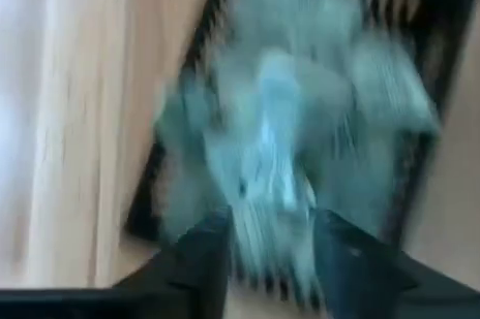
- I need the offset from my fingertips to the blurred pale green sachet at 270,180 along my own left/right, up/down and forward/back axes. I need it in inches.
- Left: 0.0 inches, up: 0.2 inches, forward: 1.1 inches
